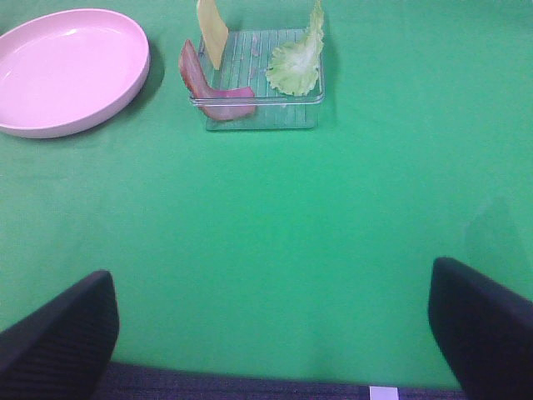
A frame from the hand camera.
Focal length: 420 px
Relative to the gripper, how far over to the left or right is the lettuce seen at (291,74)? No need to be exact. Right by 37mm
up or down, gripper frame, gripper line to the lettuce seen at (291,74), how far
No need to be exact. Up by 20mm
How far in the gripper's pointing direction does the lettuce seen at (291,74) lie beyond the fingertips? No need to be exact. ~393mm
